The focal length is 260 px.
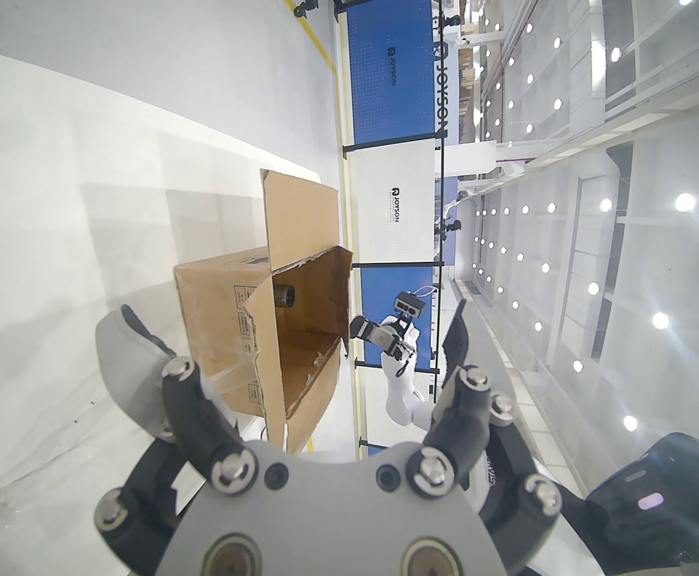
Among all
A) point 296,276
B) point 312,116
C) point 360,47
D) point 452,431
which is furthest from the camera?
point 360,47

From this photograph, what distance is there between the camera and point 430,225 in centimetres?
304.8

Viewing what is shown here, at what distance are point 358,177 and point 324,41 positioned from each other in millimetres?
1367

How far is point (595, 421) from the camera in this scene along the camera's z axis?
4065mm

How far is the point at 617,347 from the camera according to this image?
3.806 m

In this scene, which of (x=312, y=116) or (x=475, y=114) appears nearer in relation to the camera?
(x=312, y=116)

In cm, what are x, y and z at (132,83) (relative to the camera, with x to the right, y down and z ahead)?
(-73.2, -76.3, 87.6)

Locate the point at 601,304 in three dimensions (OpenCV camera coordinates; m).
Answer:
(4.504, 0.200, 4.136)

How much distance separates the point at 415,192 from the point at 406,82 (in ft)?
3.885

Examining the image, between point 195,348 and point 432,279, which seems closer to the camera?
point 195,348

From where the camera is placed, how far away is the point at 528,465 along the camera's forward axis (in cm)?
7.0

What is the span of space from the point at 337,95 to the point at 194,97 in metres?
2.383

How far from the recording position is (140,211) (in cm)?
32.0

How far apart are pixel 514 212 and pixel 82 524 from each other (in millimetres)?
8129

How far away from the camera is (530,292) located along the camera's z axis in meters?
5.886

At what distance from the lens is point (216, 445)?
6.9 cm

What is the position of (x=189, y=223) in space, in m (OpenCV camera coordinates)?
(-0.221, -0.105, 0.394)

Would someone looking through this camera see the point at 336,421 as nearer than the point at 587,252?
Yes

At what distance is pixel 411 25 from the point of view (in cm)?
260.4

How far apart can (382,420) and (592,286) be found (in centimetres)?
431.4

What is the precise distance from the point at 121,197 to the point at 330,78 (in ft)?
10.670

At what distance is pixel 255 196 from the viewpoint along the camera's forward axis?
549 millimetres

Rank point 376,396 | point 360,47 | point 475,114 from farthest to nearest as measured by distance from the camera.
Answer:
point 475,114 > point 376,396 > point 360,47
